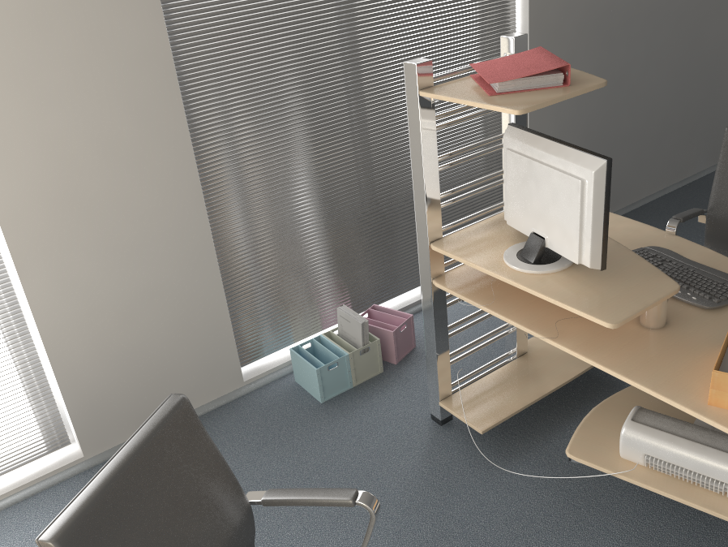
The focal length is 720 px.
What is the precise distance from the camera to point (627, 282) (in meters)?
2.34

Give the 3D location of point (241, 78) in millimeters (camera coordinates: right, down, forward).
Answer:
(-530, -840, 3086)

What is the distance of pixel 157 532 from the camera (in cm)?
160

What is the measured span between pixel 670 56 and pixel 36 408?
4.27m

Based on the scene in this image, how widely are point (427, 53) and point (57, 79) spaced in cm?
182

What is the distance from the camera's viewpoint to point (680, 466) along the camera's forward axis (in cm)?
233

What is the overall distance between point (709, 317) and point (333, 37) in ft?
6.50

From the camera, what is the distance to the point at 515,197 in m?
2.60

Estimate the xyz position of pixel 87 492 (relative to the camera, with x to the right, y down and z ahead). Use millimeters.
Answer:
(-578, 457, 1490)

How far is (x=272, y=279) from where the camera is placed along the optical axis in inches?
139

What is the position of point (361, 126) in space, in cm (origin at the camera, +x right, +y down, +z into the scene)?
(-1, -72, 354)

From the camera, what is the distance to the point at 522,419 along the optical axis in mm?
3150

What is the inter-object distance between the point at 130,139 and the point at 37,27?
20.4 inches

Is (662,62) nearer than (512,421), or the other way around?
(512,421)

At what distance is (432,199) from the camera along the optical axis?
8.85 feet

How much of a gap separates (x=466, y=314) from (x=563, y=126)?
4.30ft

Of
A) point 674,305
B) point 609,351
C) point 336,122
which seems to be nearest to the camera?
point 609,351

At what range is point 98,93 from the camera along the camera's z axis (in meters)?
2.69

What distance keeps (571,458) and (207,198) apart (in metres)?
1.84

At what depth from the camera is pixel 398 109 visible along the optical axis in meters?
3.64

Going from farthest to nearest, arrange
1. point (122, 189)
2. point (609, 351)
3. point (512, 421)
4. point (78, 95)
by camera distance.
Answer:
point (512, 421) → point (122, 189) → point (78, 95) → point (609, 351)

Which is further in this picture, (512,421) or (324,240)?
(324,240)

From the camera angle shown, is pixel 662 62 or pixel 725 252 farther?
pixel 662 62
